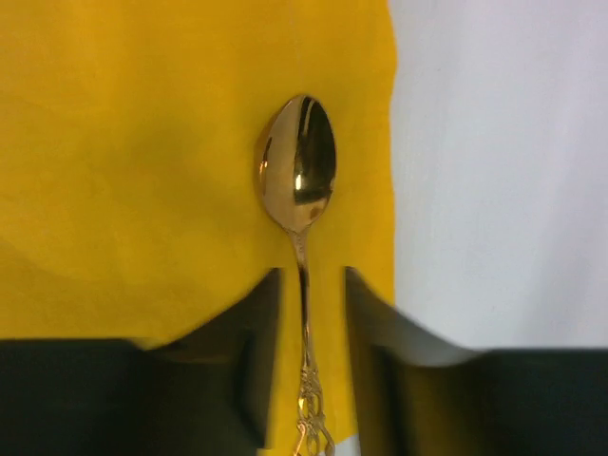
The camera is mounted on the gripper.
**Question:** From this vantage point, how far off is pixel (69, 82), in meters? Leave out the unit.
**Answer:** 0.119

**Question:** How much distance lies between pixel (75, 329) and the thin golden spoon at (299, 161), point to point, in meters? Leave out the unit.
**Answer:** 0.109

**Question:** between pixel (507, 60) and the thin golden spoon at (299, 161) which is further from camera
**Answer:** pixel (507, 60)

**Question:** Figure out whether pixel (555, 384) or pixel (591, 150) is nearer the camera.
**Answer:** pixel (555, 384)

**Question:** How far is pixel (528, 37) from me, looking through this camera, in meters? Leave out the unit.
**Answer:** 0.187

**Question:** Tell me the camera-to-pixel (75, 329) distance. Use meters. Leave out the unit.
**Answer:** 0.144

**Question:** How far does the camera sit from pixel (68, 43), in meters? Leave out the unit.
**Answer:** 0.115

